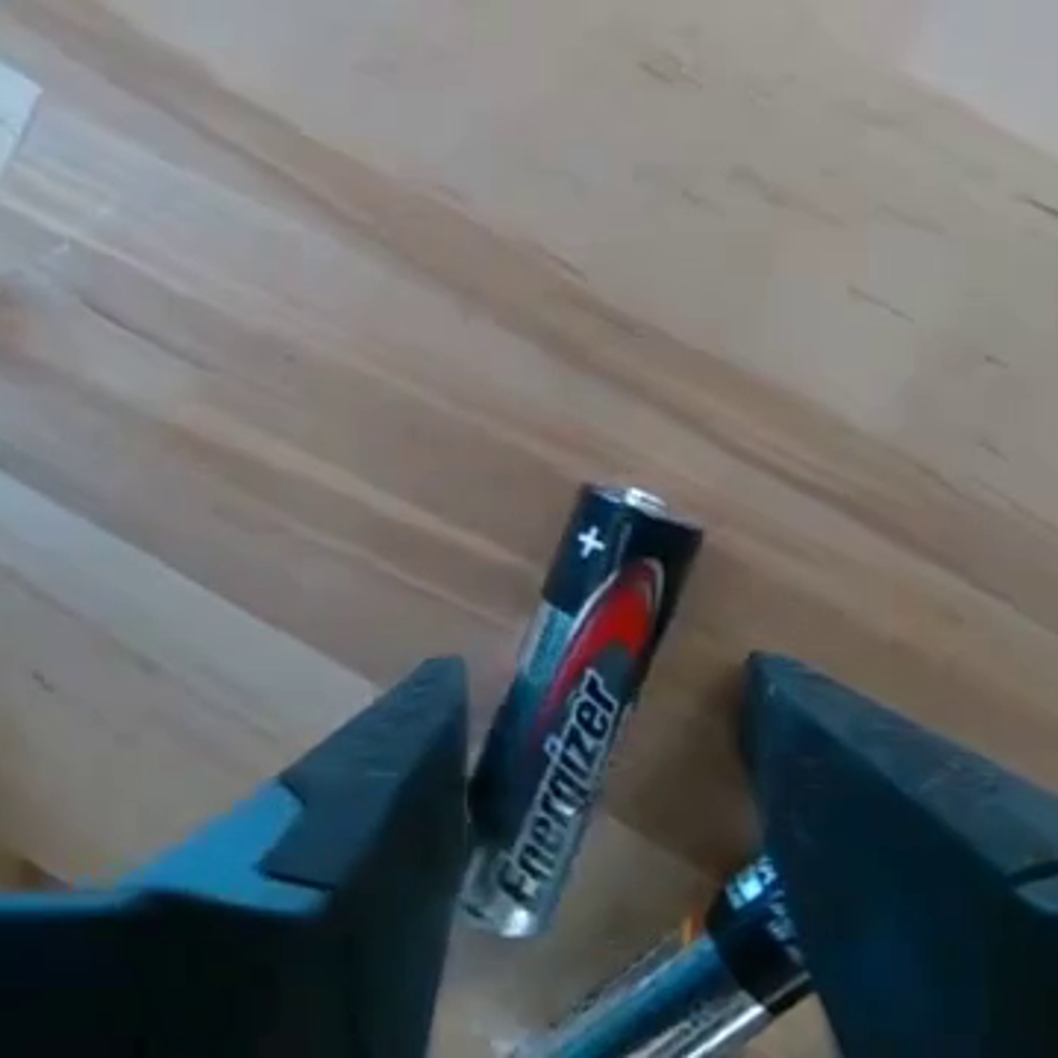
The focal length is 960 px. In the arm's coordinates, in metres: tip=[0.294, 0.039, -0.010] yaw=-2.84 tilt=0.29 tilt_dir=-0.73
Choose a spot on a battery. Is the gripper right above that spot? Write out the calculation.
Battery: pixel (568, 715)
Going straight down, the gripper lands at: (622, 692)
Offset right in the picture ≈ -0.005 m
Offset up in the picture ≈ 0.000 m
Picture right, in the arm's axes = (cos(yaw), sin(yaw)) = (cos(-2.84), sin(-2.84)) = (-0.955, -0.297)
Picture up, in the arm's axes = (-sin(yaw), cos(yaw)) = (0.297, -0.955)
Move = offset right * picture right + offset up * picture up = -0.005 * (-0.955, -0.297) + 0.000 * (0.297, -0.955) = (0.005, 0.001) m
Target = tip + move = (0.294, 0.039) + (0.005, 0.001) = (0.299, 0.040) m
Length of the move = sqrt(0.005^2 + 0.001^2) = 0.005 m
Lined up (within 0.02 m)? 0.005 < 0.02, so yes
